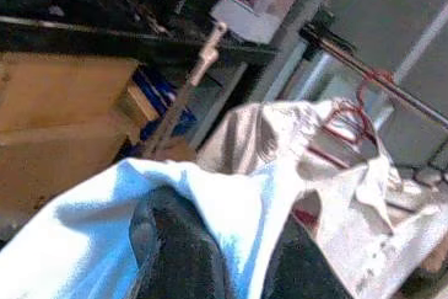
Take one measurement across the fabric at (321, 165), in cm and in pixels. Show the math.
Actual span ≈ 40.0 cm
Edge pixels: (253, 104), (425, 257)
Span in the image = sqrt((425 - 253)^2 + (257 - 104)^2) = 230 px
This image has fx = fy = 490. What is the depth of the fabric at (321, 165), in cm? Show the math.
Distance from the camera = focal length * actual span / span in the image = 490 * 40.0 / 230 = 85.2 cm
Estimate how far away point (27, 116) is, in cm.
113.3
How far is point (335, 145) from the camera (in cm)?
90.7
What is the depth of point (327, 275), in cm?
6.8
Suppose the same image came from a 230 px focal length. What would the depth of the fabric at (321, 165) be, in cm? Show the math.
Distance from the camera = focal length * actual span / span in the image = 230 * 40.0 / 230 = 40.0 cm
